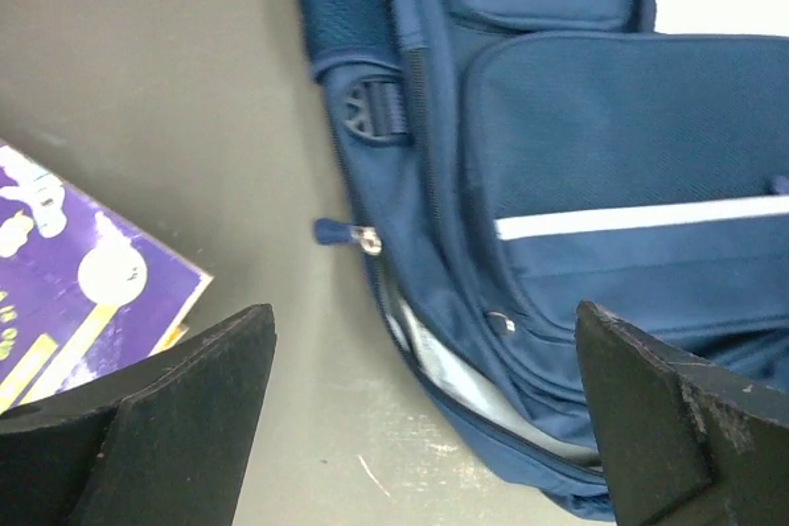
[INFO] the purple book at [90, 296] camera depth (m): 0.19
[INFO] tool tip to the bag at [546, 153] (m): 0.13
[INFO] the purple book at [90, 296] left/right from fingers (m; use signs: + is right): -0.12
